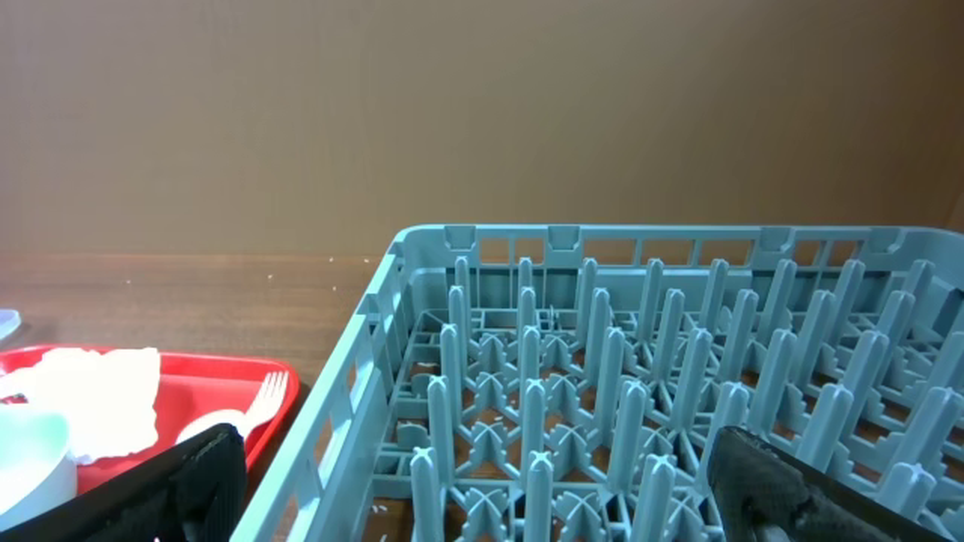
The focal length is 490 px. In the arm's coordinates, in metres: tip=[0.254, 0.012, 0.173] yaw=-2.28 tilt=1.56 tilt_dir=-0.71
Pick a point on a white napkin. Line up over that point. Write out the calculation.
White napkin: pixel (92, 386)
Where the gripper would land: below the picture
Error right in the picture ≈ -0.288 m
Error up in the picture ≈ 0.213 m
Picture right, in the arm's axes = (cos(yaw), sin(yaw)) = (cos(-2.28), sin(-2.28)) = (-0.651, -0.759)
Picture up, in the arm's axes = (-sin(yaw), cos(yaw)) = (0.759, -0.651)
Move = error right · picture right + error up · picture up = -0.288 · (-0.651, -0.759) + 0.213 · (0.759, -0.651) = (0.349, 0.080) m
Target = tip + move = (0.254, 0.012) + (0.349, 0.080) = (0.603, 0.092) m
Distance to move = √(0.349² + 0.080²) = 0.358 m
Lined up already (within 0.02 m)? 0.358 ≥ 0.02, so no
